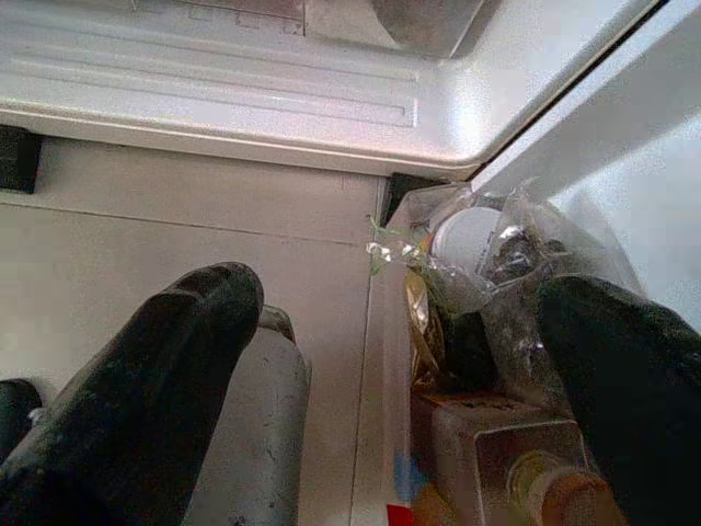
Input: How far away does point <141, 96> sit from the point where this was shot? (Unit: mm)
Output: 452 mm
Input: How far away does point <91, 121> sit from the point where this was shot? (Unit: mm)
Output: 462 mm
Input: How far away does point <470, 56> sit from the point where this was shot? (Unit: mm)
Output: 463 mm
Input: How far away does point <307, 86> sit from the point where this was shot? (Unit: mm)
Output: 463 mm
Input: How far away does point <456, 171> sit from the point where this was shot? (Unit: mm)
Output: 493 mm
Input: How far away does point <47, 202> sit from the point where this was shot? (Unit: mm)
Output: 525 mm
